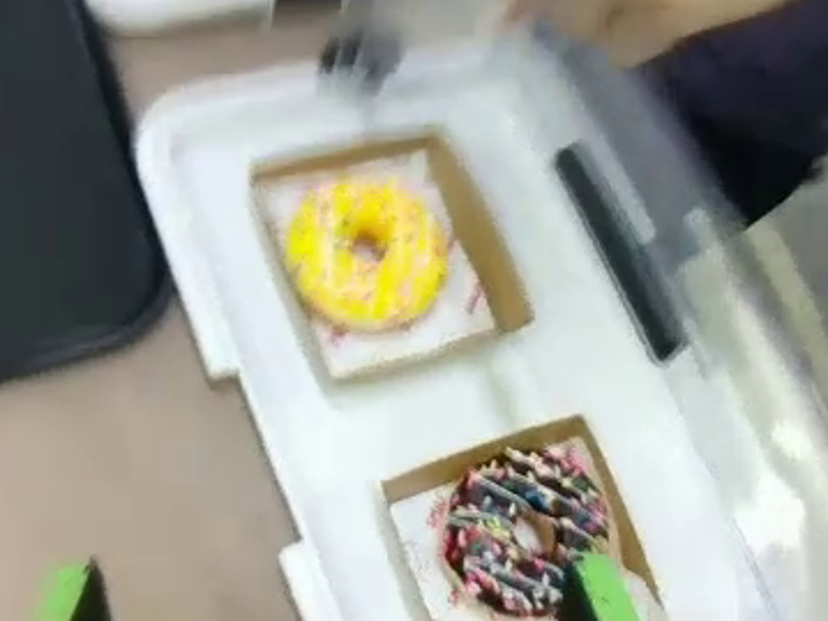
Question: How far away does the yellow-iced sprinkled donut seen at <365, 243> sit from the point where this was shot in centimetres?
Answer: It's roughly 48.4 centimetres from the lens.

Question: For a two-finger grasp, how wide is the yellow-iced sprinkled donut seen at <365, 243> in centimetres?
Answer: 9.1 centimetres or so.

Question: Estimate the camera's range to the dark sprinkled donut seen at <538, 490>. (in centimetres)
Answer: 43.1 centimetres from the camera.

Question: How far is the shallow brown cardboard box seen at <446, 469> to the dark sprinkled donut seen at <538, 490> in centimetres?
Answer: approx 5.1 centimetres

